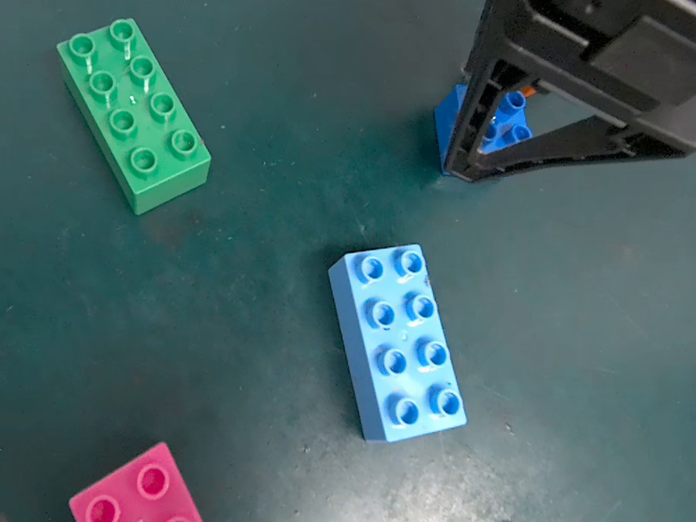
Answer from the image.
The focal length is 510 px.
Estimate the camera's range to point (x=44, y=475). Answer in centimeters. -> It's about 15 centimeters away.
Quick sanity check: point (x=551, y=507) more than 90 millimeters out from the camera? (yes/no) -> Yes
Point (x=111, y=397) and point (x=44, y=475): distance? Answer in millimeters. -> Around 30 millimeters, point to point.
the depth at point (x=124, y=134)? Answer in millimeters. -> The depth is 169 millimeters.
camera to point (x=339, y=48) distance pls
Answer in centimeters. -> Its depth is about 24 centimeters.
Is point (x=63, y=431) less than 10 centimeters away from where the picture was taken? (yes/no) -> No
